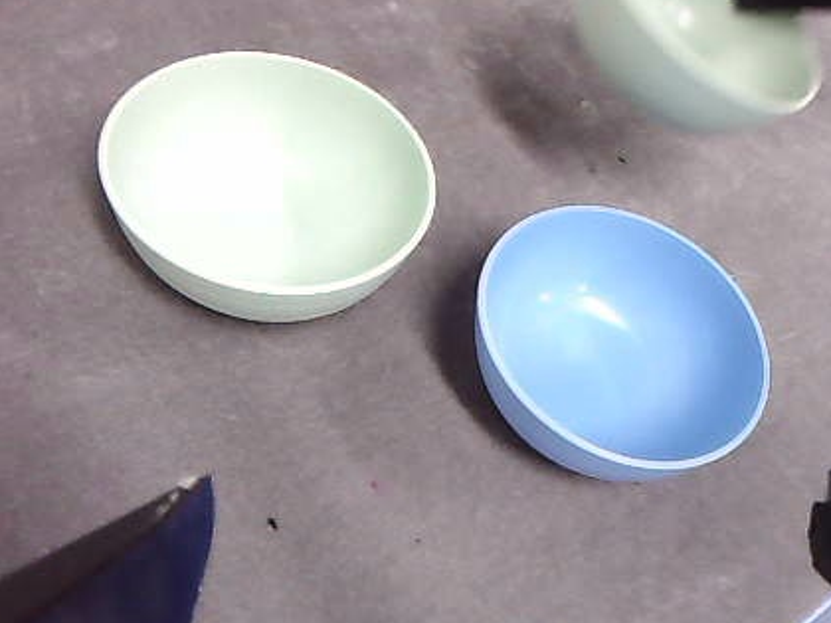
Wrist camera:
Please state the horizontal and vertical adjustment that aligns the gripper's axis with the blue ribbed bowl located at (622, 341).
To center the blue ribbed bowl located at (622, 341) on the tool axis, the gripper moves 5.2 cm right and 9.4 cm down.
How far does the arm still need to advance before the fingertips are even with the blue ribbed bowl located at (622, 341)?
Moving straight along its axis, the tool tip reaches the level of the blue ribbed bowl after 30.4 cm.
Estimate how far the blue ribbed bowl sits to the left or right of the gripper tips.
Relative to the jaws, the side-to-side position of the blue ribbed bowl is 5.2 cm right.
